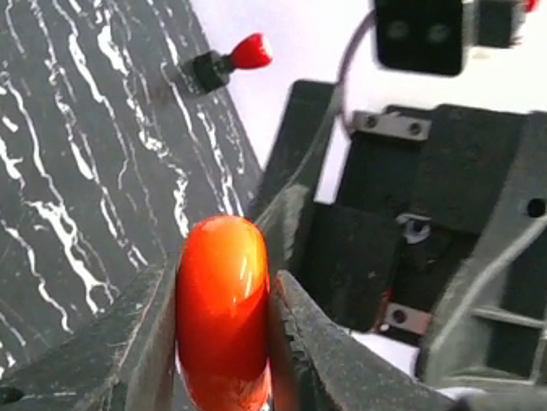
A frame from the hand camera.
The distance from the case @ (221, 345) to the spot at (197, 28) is 0.622 m.
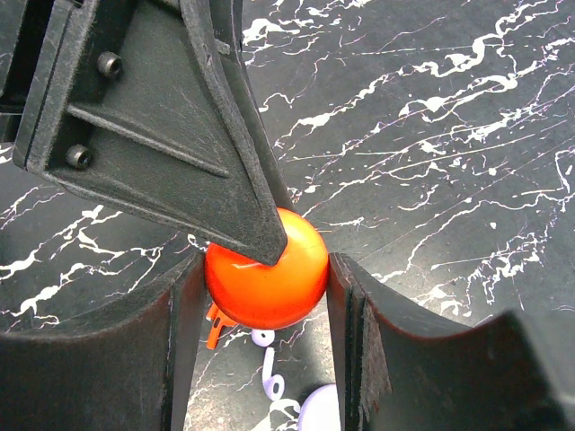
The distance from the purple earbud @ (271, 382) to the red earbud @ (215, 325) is 0.054 m.
